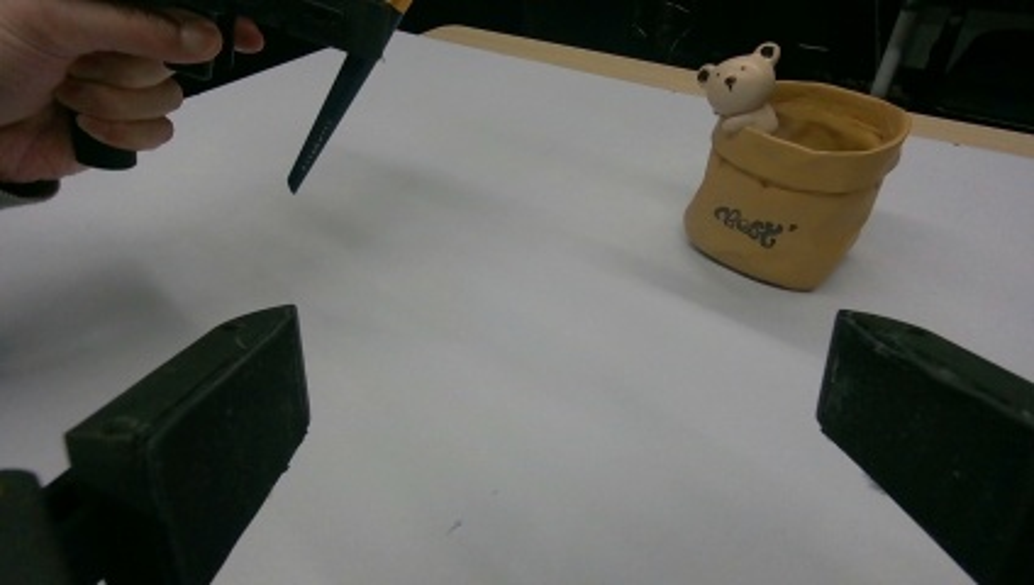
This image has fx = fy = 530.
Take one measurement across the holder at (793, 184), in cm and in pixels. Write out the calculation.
Real span ≈ 9.6 cm
Edge pixels: (725, 263), (815, 83)
Apparent span = √((815 - 725)² + (263 - 83)²) = 201 px
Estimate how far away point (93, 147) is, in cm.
23.4
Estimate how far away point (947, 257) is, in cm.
26.8
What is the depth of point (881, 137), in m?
0.24
